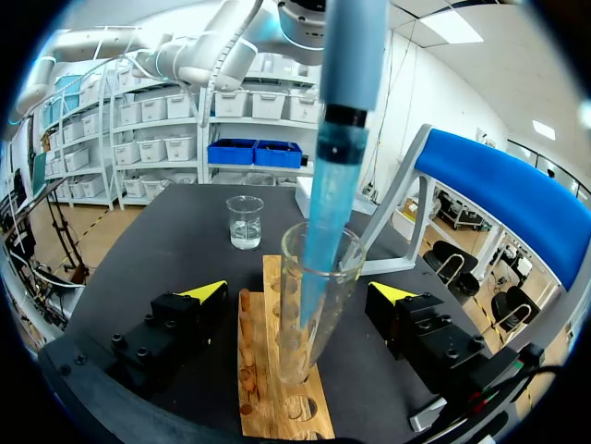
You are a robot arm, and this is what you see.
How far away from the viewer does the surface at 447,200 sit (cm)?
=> 242.2
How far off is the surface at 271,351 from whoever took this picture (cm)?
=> 12.2
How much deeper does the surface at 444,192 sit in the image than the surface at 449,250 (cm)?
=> 172.4
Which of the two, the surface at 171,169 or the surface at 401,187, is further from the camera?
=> surface at 171,169
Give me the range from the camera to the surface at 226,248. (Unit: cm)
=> 34.4
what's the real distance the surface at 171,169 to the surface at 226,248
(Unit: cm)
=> 203.8
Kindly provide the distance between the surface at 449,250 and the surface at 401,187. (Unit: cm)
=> 89.0
